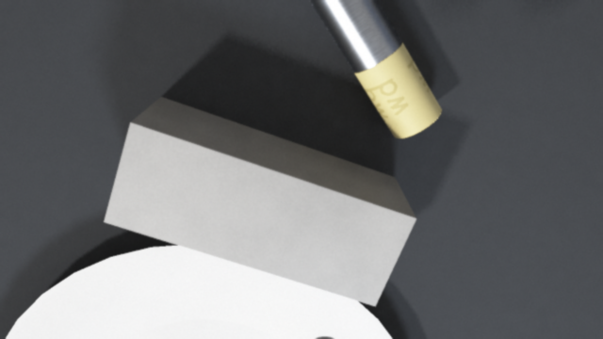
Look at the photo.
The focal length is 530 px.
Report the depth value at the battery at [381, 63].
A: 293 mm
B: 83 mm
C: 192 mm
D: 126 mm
C
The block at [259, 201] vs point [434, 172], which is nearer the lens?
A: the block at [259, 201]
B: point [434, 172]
A
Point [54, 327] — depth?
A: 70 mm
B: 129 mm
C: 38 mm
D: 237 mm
D
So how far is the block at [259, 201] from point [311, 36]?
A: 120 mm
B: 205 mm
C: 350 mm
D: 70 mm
D
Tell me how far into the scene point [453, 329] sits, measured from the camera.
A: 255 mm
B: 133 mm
A
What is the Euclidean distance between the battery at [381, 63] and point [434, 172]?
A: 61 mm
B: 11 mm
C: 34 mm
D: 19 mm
A
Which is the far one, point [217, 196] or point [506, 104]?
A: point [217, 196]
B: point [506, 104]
B
